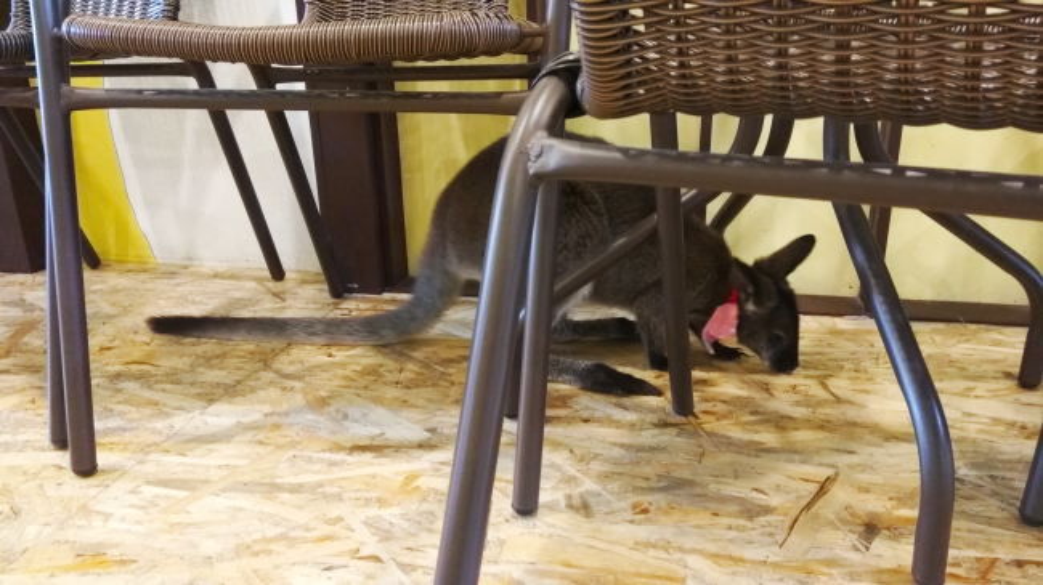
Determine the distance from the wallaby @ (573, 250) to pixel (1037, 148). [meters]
~0.589 meters
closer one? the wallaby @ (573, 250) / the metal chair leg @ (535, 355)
The metal chair leg
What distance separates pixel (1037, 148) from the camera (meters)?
~1.292 meters
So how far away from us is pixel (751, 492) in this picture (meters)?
~0.971 meters
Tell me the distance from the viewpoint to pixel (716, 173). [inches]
~25.4 inches
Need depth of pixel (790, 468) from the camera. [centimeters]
~100.7 centimeters
